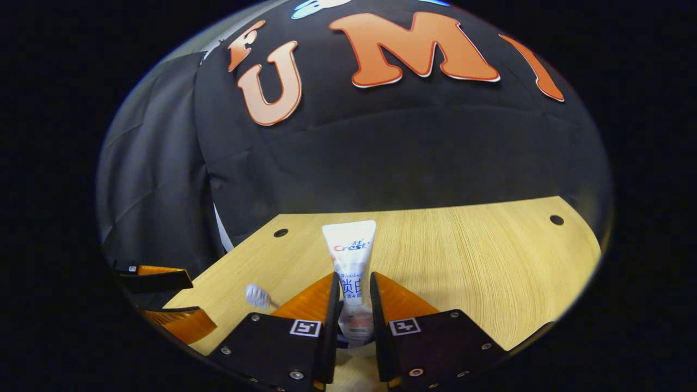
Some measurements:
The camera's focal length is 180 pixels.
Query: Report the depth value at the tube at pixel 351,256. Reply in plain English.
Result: Roughly 132 millimetres from the viewpoint.
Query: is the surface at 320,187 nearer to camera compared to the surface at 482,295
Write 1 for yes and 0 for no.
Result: 0
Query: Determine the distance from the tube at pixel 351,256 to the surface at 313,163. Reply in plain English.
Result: Best guess: 465 millimetres.
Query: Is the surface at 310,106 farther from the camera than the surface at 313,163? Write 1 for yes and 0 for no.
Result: 0
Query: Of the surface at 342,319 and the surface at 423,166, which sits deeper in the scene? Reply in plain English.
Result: The surface at 423,166, by depth.
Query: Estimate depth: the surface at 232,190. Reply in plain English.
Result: 705 millimetres from the camera.
